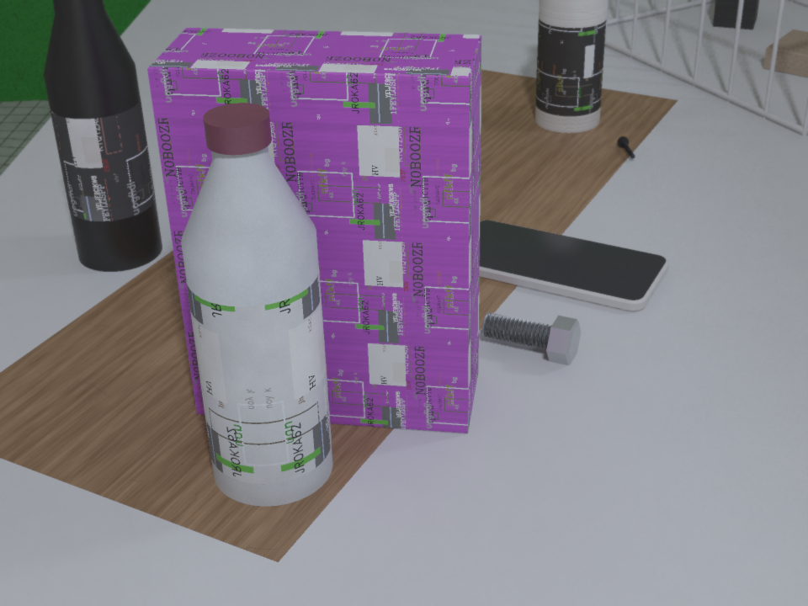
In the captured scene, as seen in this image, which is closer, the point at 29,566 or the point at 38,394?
the point at 29,566

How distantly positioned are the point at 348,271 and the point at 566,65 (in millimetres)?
445

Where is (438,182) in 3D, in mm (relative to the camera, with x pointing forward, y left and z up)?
(583, -17, 60)

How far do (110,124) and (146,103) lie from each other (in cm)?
33.6

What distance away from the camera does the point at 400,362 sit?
0.64 meters

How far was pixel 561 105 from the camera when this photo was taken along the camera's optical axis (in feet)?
3.31

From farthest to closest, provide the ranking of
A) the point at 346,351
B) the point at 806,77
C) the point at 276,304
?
the point at 806,77
the point at 346,351
the point at 276,304

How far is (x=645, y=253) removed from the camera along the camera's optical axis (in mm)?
817

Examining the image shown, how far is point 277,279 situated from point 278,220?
0.03 meters

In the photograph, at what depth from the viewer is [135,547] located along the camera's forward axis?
0.59 metres

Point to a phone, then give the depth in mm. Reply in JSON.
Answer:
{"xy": [569, 266], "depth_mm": 804}

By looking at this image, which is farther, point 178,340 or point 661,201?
point 661,201

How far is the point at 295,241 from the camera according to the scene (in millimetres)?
550

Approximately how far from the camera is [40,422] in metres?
0.68

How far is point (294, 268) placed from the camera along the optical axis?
0.55m

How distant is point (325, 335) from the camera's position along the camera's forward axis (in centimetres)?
64.1

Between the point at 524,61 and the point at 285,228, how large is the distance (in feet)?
2.24

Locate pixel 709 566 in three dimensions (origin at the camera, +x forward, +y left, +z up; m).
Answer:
(0.569, -0.147, -0.127)
